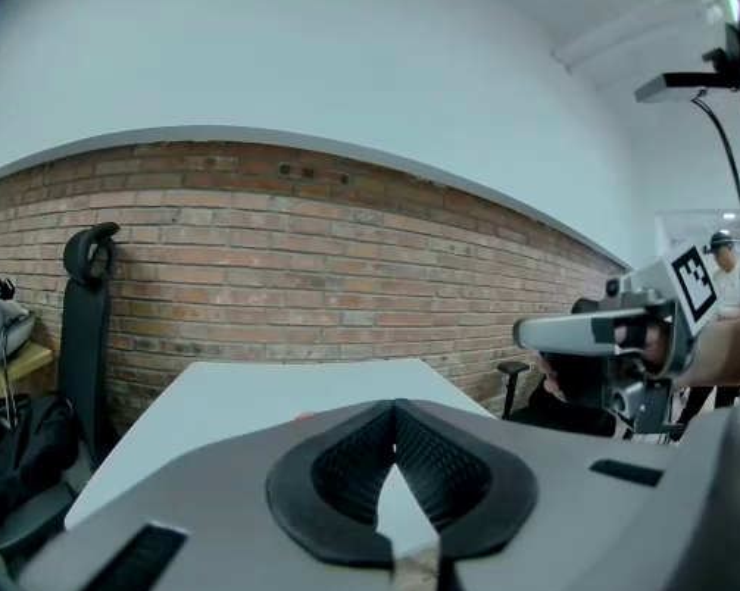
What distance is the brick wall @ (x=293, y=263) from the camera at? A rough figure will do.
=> 69 cm
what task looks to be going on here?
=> Someone seems to be using handheld grippers over a white table, but the exact task isn't clear.
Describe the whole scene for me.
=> A gripper with dark textured fingers is in the foreground, pointing over a white table set against a brick wall with a plain pale wall above it. A black high-backed chair is on the left. On the right a hand holds another device with a black and white square marker, and a person in a dark cap is in the background.
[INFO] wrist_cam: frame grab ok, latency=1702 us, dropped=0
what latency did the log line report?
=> 1702 us
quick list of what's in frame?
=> gripper jaws, white table, brick wall, black chair, handheld device with marker, person in a cap
